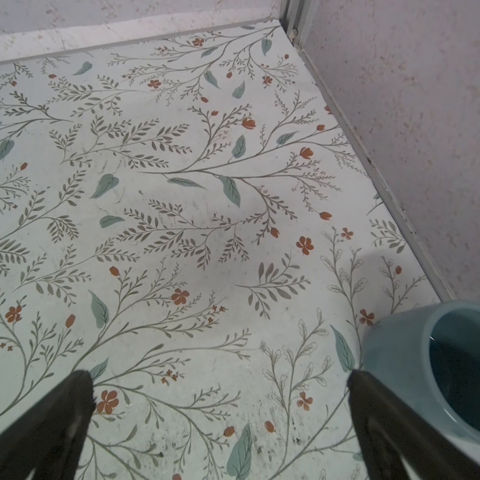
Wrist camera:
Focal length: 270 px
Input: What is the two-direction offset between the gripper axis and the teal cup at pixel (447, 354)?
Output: right: 18.3 cm / down: 9.1 cm
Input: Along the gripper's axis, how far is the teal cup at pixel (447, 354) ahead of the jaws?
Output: about 9.4 cm
